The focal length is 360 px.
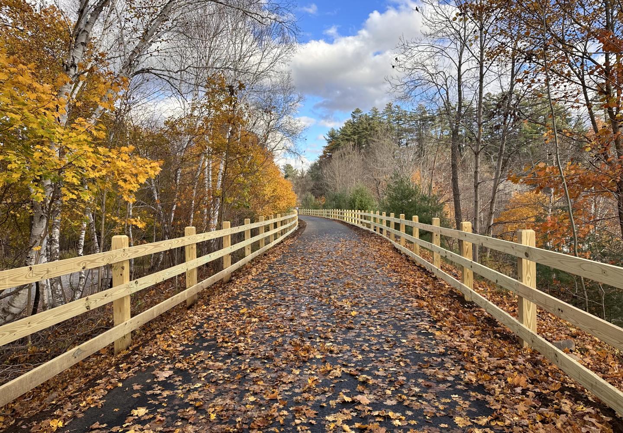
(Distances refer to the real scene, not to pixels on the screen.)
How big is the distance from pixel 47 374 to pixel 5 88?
3.56m

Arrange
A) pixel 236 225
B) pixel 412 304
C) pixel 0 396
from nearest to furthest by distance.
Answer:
1. pixel 0 396
2. pixel 412 304
3. pixel 236 225

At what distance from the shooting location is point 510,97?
1050 centimetres

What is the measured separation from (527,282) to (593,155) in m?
5.29

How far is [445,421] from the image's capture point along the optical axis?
8.98 ft

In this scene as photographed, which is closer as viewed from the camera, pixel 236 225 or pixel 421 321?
pixel 421 321

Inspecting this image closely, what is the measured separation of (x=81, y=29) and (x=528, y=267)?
26.4 ft

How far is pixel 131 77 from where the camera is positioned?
8.59 meters

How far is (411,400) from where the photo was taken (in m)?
3.07

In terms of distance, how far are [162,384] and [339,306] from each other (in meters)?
3.15

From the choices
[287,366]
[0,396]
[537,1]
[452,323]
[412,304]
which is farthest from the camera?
[537,1]

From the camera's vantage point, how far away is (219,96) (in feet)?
35.8

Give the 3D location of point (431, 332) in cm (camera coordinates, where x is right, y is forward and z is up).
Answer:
(156, 471, -151)

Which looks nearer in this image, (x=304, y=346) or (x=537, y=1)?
(x=304, y=346)

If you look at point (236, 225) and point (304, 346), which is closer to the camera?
point (304, 346)

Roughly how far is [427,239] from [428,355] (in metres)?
12.8

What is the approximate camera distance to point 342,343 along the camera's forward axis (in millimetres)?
4379

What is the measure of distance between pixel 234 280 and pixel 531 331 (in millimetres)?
5828

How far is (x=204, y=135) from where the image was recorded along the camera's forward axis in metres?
11.3

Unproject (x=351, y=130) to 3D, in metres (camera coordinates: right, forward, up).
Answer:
(6.45, 58.94, 14.00)

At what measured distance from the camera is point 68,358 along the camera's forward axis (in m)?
3.22

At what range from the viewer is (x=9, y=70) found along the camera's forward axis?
4605mm

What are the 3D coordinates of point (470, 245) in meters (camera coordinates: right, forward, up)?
(2.65, 6.01, -0.48)
